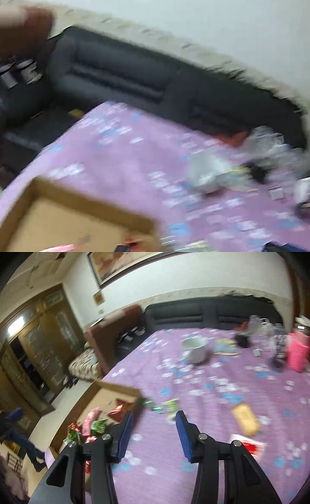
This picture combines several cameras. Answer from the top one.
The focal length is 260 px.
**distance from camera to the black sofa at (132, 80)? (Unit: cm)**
160.7 centimeters from the camera.

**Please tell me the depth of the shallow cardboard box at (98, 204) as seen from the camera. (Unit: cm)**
Around 37.0 centimeters.

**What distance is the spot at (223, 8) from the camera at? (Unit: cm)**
The spot at (223, 8) sits about 163.6 centimeters away.

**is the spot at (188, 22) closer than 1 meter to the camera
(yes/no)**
no

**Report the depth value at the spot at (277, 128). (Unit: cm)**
162.1 centimeters.

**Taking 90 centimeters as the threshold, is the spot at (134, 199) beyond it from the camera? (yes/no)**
no

